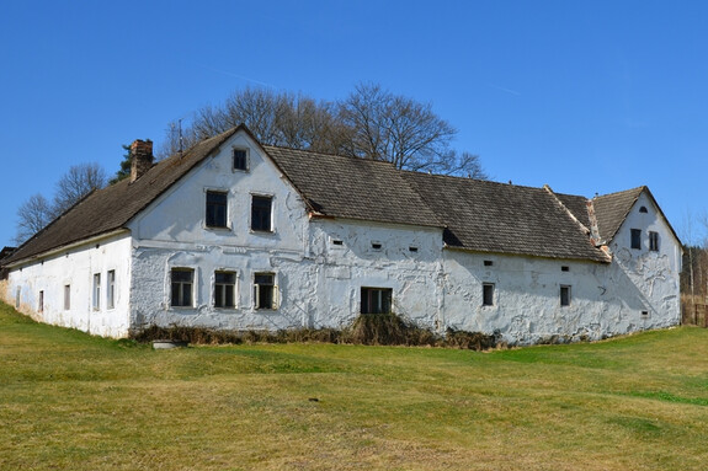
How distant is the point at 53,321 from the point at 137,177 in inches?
257

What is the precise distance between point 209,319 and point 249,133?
21.4ft

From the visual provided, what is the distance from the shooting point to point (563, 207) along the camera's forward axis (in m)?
41.9

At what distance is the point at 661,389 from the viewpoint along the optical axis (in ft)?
74.2

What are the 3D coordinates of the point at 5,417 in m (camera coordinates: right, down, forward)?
(-5.74, 3.00, 15.47)

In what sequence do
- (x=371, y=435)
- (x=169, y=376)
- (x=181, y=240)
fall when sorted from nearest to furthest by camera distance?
(x=371, y=435) → (x=169, y=376) → (x=181, y=240)

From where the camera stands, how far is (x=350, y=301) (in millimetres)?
33735

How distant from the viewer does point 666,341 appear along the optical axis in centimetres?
3662

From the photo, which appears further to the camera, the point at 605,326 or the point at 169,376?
the point at 605,326

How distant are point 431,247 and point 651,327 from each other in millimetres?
11719

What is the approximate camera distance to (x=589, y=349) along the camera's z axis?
35355 mm

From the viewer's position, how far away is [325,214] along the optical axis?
33.2m

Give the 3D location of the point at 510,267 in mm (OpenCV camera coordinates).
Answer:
(6207, 1270, 37164)

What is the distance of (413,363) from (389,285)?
713 cm

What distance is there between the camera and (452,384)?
871 inches

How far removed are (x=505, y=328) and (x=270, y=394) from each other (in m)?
19.7

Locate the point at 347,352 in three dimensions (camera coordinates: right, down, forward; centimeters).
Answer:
(-20, 380, 3046)

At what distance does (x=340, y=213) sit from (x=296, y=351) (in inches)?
229

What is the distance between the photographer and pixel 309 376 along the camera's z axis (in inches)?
842

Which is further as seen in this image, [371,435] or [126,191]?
[126,191]

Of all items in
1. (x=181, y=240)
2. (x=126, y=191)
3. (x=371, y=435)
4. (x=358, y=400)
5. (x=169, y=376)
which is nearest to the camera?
(x=371, y=435)

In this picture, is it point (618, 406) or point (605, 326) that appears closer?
point (618, 406)

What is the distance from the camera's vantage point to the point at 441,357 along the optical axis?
30556 mm
